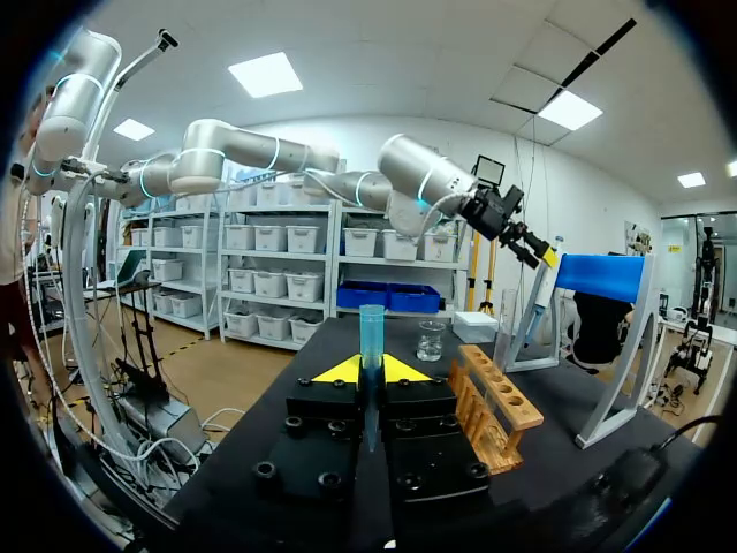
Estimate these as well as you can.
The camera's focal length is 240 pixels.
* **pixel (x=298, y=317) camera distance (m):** 2.3
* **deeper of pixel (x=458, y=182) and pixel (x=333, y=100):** pixel (x=333, y=100)
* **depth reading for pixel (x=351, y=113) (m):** 2.4
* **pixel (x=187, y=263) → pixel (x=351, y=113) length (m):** 2.8
